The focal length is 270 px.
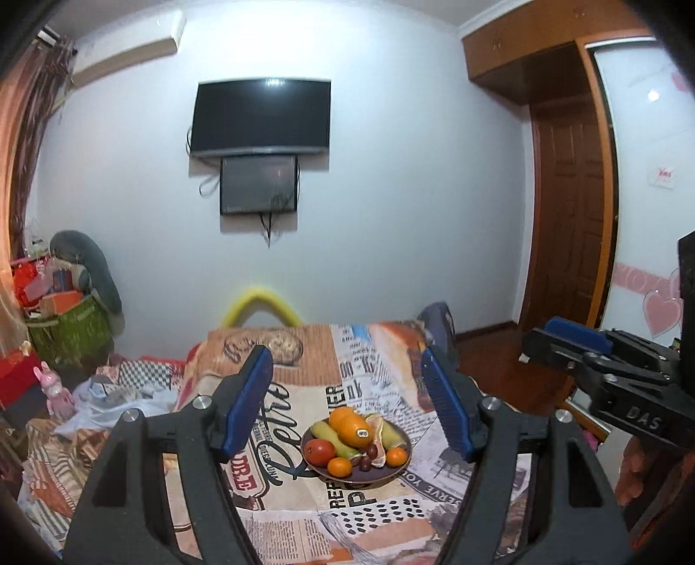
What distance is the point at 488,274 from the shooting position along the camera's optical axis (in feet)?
6.237

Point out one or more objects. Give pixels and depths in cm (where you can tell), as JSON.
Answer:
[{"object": "newspaper-print tablecloth", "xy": [304, 383], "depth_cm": 60.7}, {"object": "wooden door", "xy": [574, 217], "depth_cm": 142.1}, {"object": "red tomato", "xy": [319, 450], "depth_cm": 35.3}, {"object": "television", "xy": [261, 117], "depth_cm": 112.3}, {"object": "green bag", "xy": [65, 326]}]

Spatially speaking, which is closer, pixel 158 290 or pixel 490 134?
pixel 158 290

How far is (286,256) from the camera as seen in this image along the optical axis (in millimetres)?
1421

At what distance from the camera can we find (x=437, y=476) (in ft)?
1.124

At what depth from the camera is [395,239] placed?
158.4 centimetres

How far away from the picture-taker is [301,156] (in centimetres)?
130.9

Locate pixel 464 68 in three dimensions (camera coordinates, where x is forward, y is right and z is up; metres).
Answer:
(1.405, 0.889, 1.616)

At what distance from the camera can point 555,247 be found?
162.9cm

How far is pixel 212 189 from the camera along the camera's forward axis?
121.5cm

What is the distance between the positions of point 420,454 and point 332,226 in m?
1.242

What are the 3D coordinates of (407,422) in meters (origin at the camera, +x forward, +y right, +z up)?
(0.483, 0.121, -0.291)

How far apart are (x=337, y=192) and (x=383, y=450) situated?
1.290 m

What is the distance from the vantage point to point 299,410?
520 millimetres

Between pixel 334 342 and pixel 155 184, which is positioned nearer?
pixel 334 342

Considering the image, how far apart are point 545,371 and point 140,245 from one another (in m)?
2.739

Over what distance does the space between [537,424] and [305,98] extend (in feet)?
4.976

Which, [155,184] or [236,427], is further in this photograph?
[155,184]
